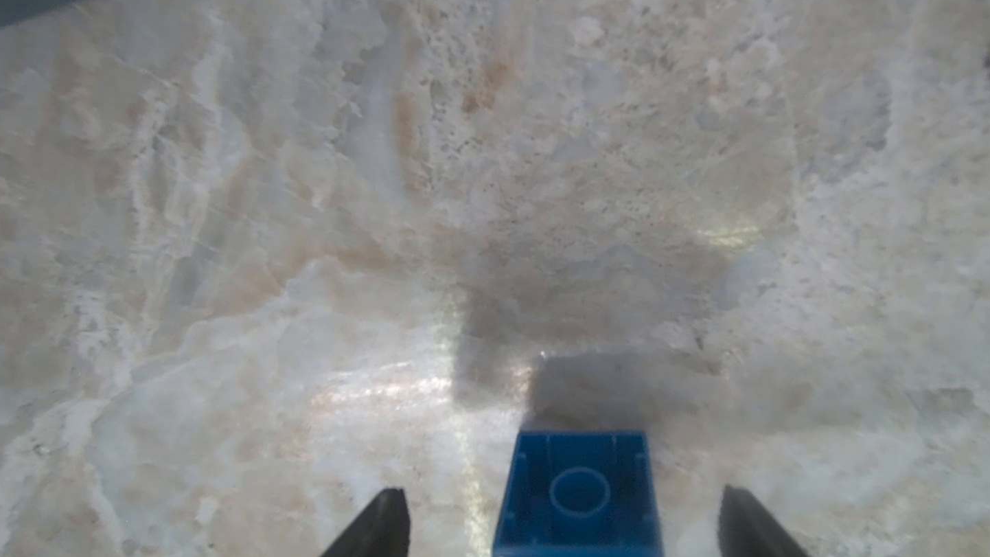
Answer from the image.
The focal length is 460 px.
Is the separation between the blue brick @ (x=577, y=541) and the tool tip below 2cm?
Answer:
yes
